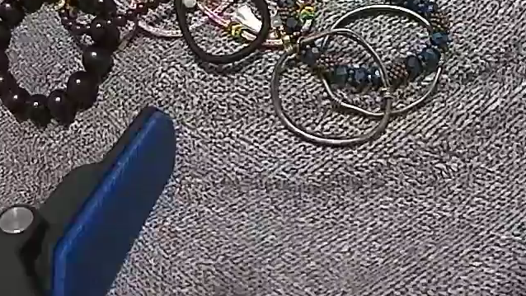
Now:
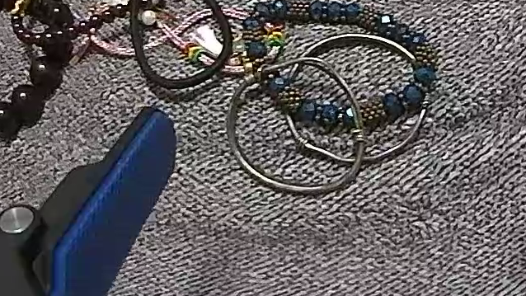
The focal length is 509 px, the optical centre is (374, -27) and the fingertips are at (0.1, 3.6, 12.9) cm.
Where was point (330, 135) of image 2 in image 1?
[361, 94]
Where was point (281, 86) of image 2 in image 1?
[317, 55]
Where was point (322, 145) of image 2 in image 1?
[355, 103]
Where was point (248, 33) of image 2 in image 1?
[283, 10]
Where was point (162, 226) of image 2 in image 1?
[218, 185]
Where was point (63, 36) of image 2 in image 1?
[112, 25]
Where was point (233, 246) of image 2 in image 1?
[282, 196]
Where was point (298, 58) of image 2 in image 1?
[328, 29]
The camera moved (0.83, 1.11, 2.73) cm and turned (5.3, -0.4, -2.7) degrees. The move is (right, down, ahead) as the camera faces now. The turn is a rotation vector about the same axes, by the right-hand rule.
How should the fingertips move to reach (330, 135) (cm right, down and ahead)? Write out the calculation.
Same point in image 1: (361, 94)
Lens distortion: too large to triangulate
Depth by eye ≈ 16.6 cm
Right of the camera ≈ -1.5 cm
Down from the camera ≈ 5.5 cm
Offset = (right, down, depth) - fingertips = (-1.5, 5.5, 16.6) - (0.1, 3.6, 12.9) = (-1.6, 1.9, 3.7) cm
Between the fingers? no
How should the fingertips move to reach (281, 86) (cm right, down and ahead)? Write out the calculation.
Same point in image 1: (317, 55)
Lens distortion: small
Without the rotation = (317, 55) rotated by (-5.3, 0.4, 2.7) degrees = (315, 101)
Parallax in x = 315 - 281 = 34 px
Pixels from centre = 315 - 374 = -59 px
Depth = (focal length · move right - pixels from centre · move ahead) / parallax = (509 · 0.83 - (-59) · 2.73) / 34 = (422.47 - (-161.07)) / 34 = 583.54 / 34 = 17.2 cm
Right of the camera = (x - centre x) · depth / focal length = (281 - 374) · 17.2 / 509 = -3.1 cm
Down from the camera = (y - centre y) · depth / focal length = (86 - (-27)) · 17.2 / 509 = 3.8 cm
Offset = (right, down, depth) - fingertips = (-3.1, 3.8, 17.2) - (0.1, 3.6, 12.9) = (-3.2, 0.2, 4.3) cm
Between the fingers? no
